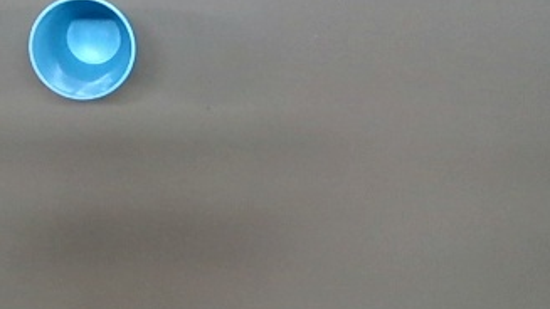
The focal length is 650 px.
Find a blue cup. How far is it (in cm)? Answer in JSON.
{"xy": [79, 37], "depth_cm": 58.3}
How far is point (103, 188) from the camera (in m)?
0.62
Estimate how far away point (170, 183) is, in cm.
62.9
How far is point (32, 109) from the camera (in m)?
0.60
